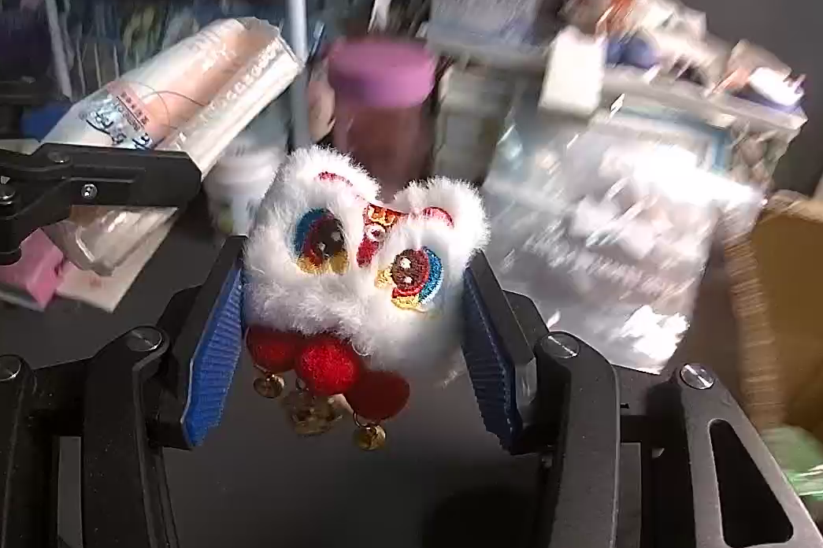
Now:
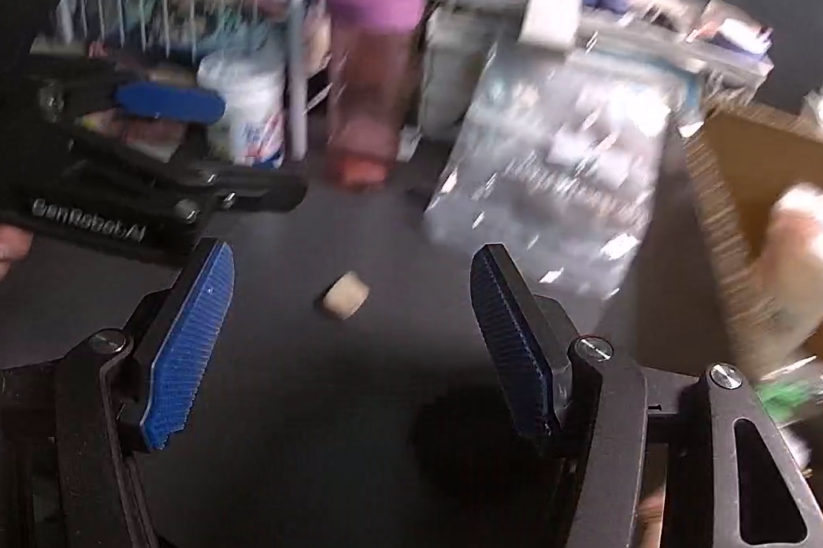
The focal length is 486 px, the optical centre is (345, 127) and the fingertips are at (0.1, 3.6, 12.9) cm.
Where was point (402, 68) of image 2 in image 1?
[413, 142]
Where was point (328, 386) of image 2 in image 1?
[338, 486]
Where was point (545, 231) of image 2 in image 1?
[566, 308]
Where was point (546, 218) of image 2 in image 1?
[567, 295]
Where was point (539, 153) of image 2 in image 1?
[560, 227]
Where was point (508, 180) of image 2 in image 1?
[527, 255]
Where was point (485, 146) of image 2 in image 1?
[503, 220]
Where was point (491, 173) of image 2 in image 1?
[509, 249]
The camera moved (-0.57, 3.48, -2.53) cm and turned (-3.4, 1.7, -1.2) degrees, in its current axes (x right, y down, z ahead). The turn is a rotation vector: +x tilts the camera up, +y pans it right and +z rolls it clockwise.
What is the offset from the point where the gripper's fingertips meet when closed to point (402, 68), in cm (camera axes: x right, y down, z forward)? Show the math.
Same point in image 1: (413, 142)
Lens distortion: small
With the camera's turn undone = (413, 142) rotated by (3.4, -1.7, 1.2) degrees = (398, 114)
Shift in y = 114 - 68 = 46 px
Pixels from centre = 114 - 127 = -13 px
Depth = (focal length * move down - pixels from centre * move ahead) / shift = (486 * 3.48 - (-13) * (-2.53)) / 46 = (1691.28 - 32.89) / 46 = 1658.39 / 46 = 36.1 cm
Right of the camera = (x - centre x) * depth / focal length = (402 - 345) * 36.1 / 486 = 4.2 cm
Down from the camera = (y - centre y) * depth / focal length = (68 - 127) * 36.1 / 486 = -4.4 cm
Offset = (right, down, depth) - fingertips = (4.2, -4.4, 36.1) - (0.1, 3.6, 12.9) = (4.1, -8.0, 23.2) cm
Between the fingers? no
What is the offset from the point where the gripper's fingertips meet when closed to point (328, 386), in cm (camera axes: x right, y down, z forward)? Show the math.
Same point in image 1: (338, 486)
Lens distortion: too large to triangulate
Depth by eye: about 24.5 cm
Right of the camera: about -0.9 cm
Down from the camera: about 14.6 cm
Offset = (right, down, depth) - fingertips = (-0.9, 14.6, 24.5) - (0.1, 3.6, 12.9) = (-1.0, 11.0, 11.6) cm
Between the fingers? no
